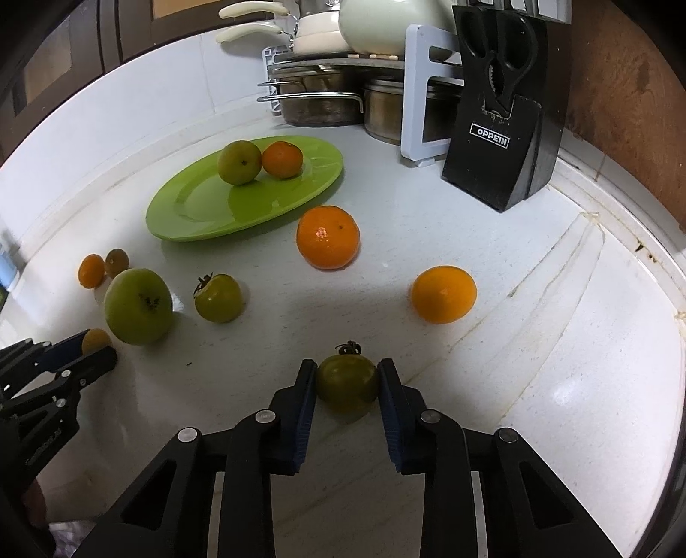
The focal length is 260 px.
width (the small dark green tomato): 2.7 cm.
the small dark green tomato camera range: 10.1 cm.
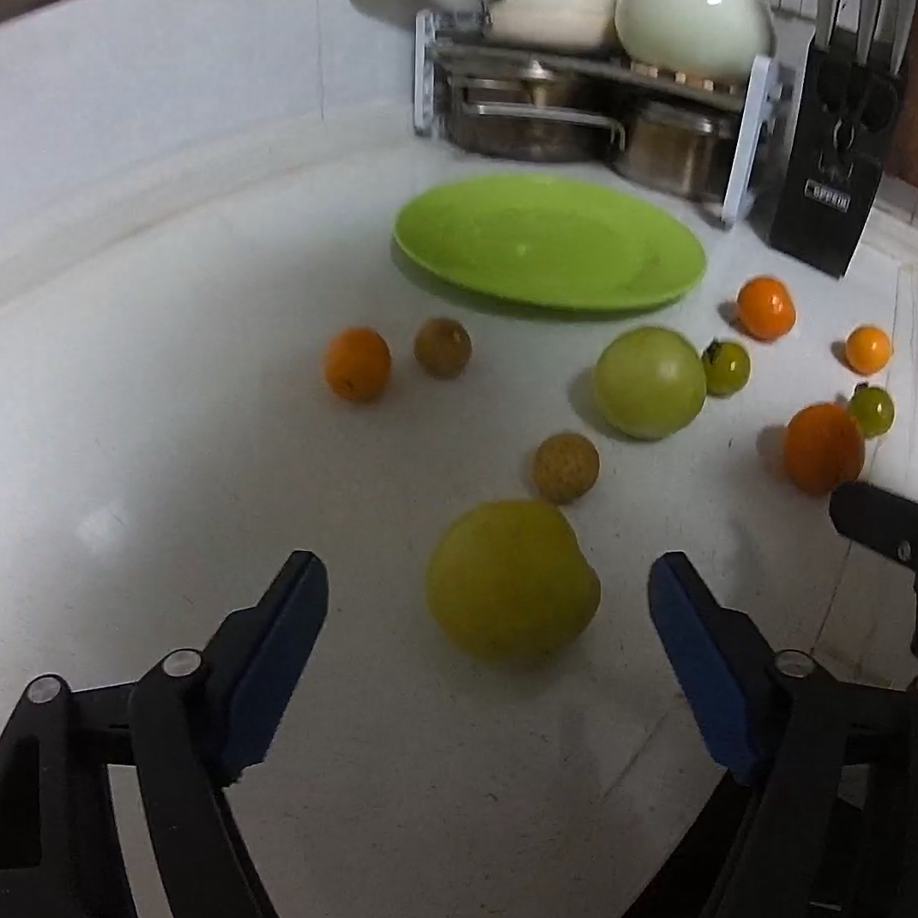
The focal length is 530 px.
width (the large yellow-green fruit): 4.6 cm.
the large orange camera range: 19.3 cm.
